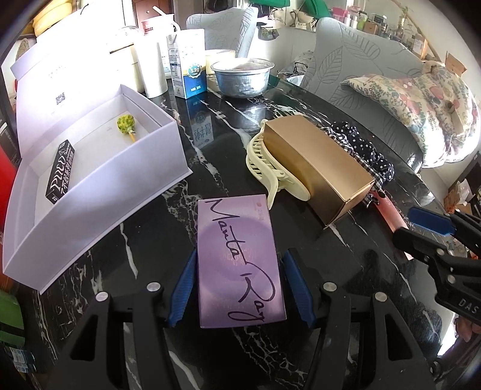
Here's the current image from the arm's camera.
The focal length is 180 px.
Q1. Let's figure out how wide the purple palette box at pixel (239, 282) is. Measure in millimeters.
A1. 49 millimeters

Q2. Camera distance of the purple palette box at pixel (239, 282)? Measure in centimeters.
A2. 10.1 centimeters

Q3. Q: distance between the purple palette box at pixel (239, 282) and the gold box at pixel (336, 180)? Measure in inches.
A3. 3.7 inches

